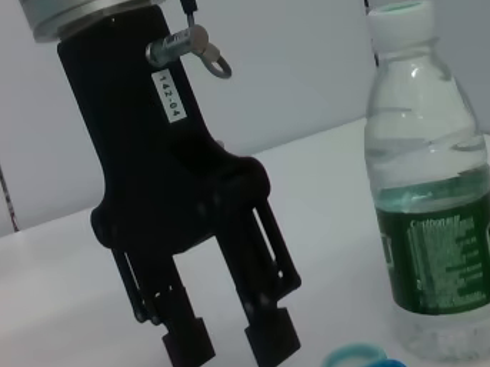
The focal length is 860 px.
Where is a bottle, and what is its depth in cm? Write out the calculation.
Location: (426, 159)
Edge pixels: (401, 3), (458, 358)
Apparent size = √((458 − 401)² + (358 − 3)²) = 360 px
Physical size ≈ 17.6 cm
Distance from the camera = focal length × physical size / apparent size = 860 × 17.6 / 360 = 42.0 cm
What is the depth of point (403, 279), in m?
0.426
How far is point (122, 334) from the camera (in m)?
0.543
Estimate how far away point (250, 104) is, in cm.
89.3
